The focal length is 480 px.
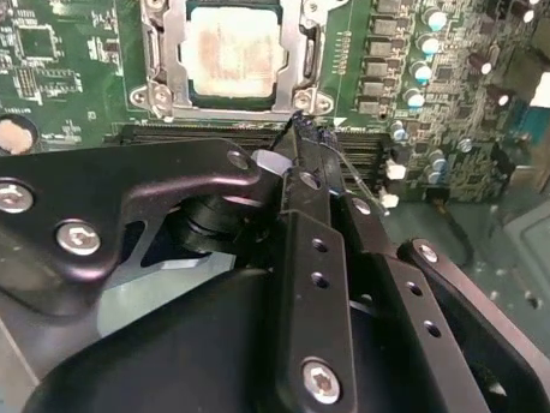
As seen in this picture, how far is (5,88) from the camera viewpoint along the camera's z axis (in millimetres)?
229

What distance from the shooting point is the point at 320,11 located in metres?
0.21

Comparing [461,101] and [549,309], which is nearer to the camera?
[549,309]

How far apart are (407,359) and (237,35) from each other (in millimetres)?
171

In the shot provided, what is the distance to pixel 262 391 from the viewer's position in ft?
0.21

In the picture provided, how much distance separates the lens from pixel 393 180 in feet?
0.84

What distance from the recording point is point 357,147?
0.26 m

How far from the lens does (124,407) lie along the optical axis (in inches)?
2.20

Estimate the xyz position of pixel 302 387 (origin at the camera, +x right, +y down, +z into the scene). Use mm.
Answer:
(3, 23, 61)

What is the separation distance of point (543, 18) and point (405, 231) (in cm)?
12.6

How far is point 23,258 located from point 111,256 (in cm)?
1.2

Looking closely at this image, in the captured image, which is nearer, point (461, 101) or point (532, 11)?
point (532, 11)

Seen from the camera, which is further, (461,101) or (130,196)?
(461,101)

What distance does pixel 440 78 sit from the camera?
236 millimetres

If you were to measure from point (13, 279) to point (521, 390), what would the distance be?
0.294 feet

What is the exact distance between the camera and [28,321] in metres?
0.07

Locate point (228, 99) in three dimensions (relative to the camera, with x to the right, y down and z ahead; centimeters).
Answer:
(-2.3, -5.4, 23.5)

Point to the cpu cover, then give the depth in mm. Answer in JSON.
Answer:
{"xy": [163, 37], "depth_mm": 211}
